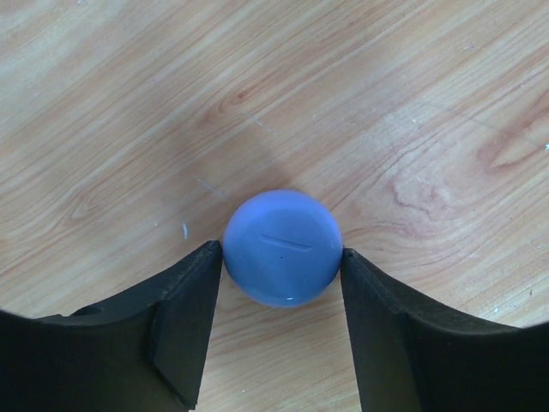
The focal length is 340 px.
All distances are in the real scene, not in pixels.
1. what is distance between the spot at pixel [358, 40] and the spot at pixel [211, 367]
6.4 inches
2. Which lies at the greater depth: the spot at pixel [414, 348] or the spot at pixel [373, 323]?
the spot at pixel [373, 323]
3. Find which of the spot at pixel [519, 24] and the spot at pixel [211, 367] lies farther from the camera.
the spot at pixel [211, 367]
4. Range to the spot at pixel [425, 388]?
2.4 inches
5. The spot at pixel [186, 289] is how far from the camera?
3.8 inches
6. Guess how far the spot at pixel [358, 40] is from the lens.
5.3 inches
